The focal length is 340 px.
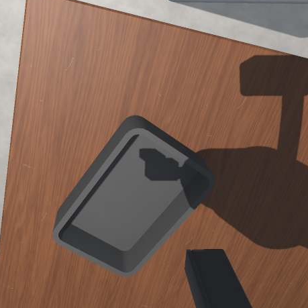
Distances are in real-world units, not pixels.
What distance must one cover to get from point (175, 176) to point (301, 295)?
324mm

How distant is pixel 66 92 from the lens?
15.72 inches

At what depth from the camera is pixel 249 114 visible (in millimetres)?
443

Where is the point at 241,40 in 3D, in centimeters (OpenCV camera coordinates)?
(31.1, -40.5, 124.6)

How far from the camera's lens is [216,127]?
44.4cm

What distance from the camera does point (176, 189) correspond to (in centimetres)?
47.2

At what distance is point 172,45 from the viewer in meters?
0.394

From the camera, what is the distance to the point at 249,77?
42.3 cm

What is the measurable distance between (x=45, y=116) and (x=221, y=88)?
0.218m

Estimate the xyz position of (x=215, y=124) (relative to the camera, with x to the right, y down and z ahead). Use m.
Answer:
(0.077, -0.038, 0.443)

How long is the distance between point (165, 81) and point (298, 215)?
287 mm

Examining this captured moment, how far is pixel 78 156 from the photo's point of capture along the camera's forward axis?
0.436 metres

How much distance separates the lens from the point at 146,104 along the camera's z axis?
41.9 centimetres

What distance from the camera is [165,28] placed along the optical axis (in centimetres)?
38.6

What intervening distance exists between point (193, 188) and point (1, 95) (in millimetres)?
1004

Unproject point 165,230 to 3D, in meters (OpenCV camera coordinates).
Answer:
(0.015, 0.101, 0.450)
